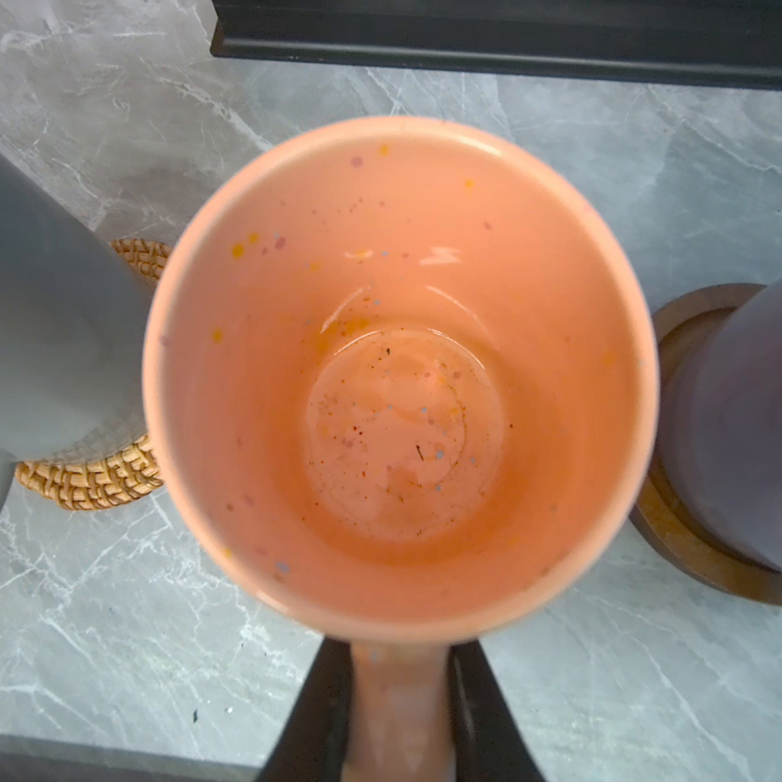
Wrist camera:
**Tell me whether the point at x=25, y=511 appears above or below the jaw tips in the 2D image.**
Above

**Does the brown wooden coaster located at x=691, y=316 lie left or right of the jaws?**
Right

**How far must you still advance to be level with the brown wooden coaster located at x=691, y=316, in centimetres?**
About 9.9 cm

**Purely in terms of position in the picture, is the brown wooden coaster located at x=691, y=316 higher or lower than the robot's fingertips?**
Higher

